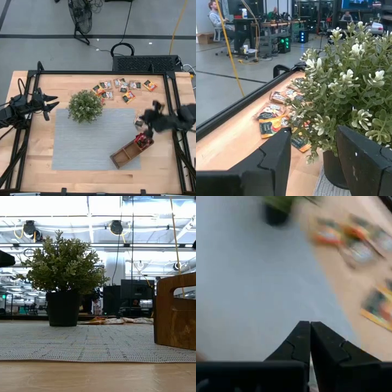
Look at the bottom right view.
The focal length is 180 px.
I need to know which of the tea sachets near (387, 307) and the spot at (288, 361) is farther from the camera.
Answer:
the tea sachets near (387, 307)
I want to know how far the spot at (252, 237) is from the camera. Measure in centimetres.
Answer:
35 centimeters
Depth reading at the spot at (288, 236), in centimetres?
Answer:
36 centimeters
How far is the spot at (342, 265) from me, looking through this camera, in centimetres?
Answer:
34 centimeters
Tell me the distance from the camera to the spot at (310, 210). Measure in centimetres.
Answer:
41 centimeters
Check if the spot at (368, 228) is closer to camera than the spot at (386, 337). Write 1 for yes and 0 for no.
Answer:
0
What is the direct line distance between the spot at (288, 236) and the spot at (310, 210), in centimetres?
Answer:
10 centimeters
